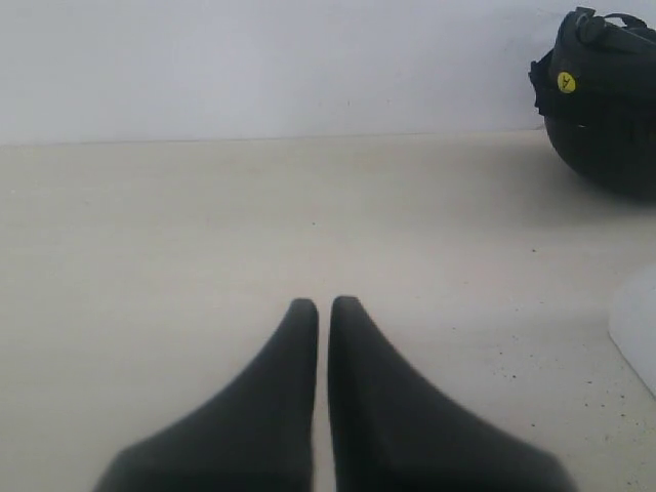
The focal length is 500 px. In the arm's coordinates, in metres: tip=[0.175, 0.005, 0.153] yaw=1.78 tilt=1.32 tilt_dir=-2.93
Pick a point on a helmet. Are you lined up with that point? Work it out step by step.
Helmet: pixel (592, 82)
Going straight down, the gripper lands: below the image
Gap right in the image ≈ 0.230 m
Gap up in the image ≈ 0.356 m
Image right, in the arm's axes = (cos(yaw), sin(yaw)) = (cos(1.78), sin(1.78)) = (-0.208, 0.978)
Image up, in the arm's axes = (-sin(yaw), cos(yaw)) = (-0.978, -0.208)
Move = gap right × image right + gap up × image up = 0.230 × (-0.208, 0.978) + 0.356 × (-0.978, -0.208) = (-0.396, 0.151) m
Goal = tip + move = (0.175, 0.005) + (-0.396, 0.151) = (-0.221, 0.156) m
Length of the move = √((-0.396)² + 0.151²) = 0.424 m
Lined up (within 0.02 m)? 0.424 ≥ 0.02, so no
